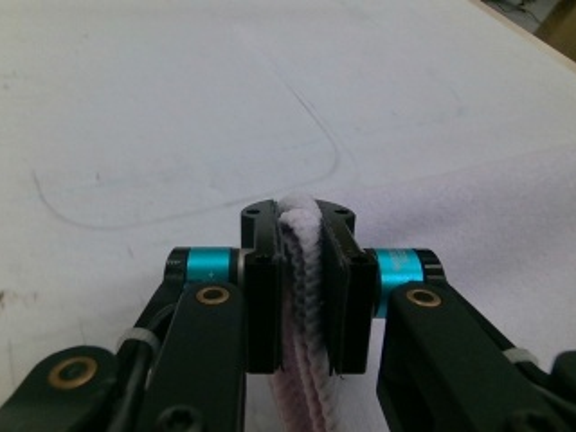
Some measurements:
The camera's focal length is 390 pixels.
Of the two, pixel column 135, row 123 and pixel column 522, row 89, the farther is pixel column 522, row 89.
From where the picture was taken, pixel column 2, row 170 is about 144 mm away.
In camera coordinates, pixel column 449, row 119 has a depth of 269 mm.
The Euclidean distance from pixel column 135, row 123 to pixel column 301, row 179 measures 84 mm.
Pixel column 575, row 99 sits 355 mm from the camera.
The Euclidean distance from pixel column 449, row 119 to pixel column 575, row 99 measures 167 mm.
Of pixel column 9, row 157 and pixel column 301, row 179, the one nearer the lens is pixel column 9, row 157.
